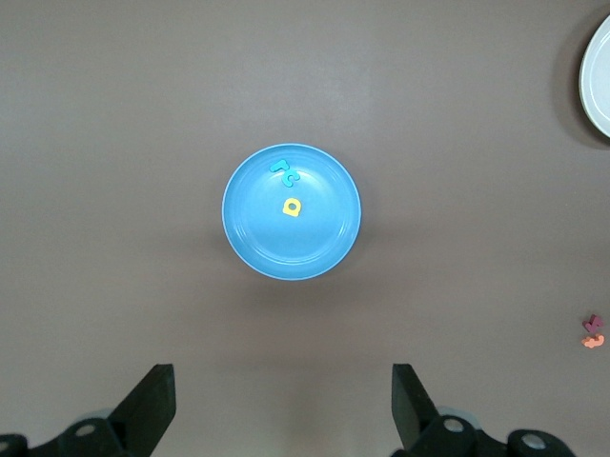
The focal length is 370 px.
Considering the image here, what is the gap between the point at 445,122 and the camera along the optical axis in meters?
0.525

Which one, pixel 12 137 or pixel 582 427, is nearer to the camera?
pixel 12 137

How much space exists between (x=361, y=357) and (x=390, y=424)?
136mm

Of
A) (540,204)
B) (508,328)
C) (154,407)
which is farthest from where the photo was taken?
(508,328)

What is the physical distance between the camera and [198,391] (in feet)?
2.012

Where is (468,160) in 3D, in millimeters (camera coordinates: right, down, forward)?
(234, -105, 535)

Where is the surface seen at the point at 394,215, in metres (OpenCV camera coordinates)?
(0.129, -0.025, 0.552)

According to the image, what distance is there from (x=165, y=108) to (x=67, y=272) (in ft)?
0.986

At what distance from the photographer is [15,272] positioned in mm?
573

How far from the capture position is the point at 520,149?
53.2 cm

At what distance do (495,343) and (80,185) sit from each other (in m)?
0.689

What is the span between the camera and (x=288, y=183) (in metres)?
0.537

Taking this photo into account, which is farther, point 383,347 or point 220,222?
point 383,347

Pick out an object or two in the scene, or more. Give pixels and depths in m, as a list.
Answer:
- blue plate (286, 248): 0.555 m

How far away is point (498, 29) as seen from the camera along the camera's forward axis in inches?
19.67

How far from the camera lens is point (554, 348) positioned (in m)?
0.596

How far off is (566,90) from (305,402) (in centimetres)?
61.7

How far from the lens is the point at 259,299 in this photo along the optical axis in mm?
580
